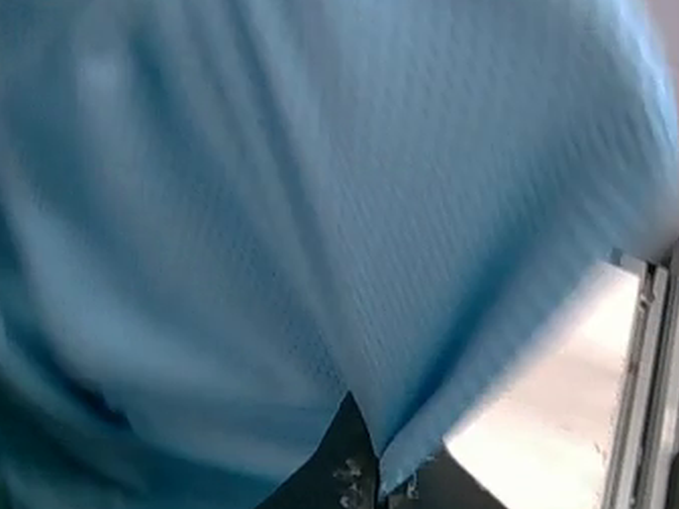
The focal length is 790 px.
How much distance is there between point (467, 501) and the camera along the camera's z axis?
90 mm

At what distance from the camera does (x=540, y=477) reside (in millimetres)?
478

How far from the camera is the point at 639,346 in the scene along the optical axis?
1.850 ft

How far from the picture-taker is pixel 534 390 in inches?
20.43

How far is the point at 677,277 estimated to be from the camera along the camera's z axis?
0.606 metres

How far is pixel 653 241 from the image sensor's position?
2.132ft

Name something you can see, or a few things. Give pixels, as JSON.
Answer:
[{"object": "light blue shorts", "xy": [243, 134]}]

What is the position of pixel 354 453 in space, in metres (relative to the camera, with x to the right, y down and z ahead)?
(0.002, 0.028, 0.108)

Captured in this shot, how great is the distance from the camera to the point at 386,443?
0.115 metres

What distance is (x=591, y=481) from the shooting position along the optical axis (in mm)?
481
